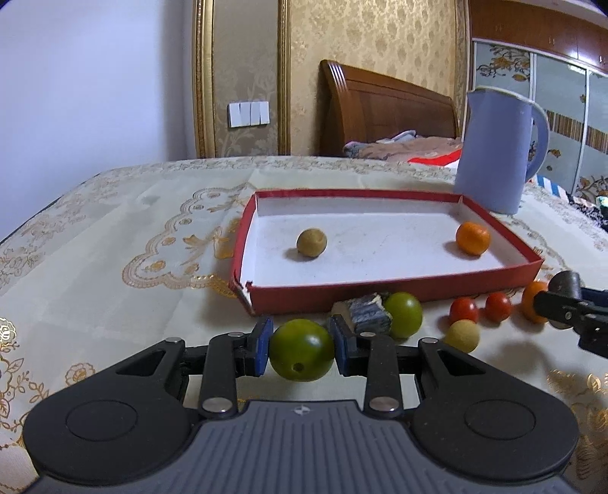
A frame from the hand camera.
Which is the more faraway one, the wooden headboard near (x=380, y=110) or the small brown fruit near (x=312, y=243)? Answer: the wooden headboard
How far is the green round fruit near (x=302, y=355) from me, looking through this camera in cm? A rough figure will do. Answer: about 12cm
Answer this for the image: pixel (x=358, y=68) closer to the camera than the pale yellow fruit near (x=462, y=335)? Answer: nope
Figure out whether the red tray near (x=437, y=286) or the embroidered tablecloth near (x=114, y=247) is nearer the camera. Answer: the red tray
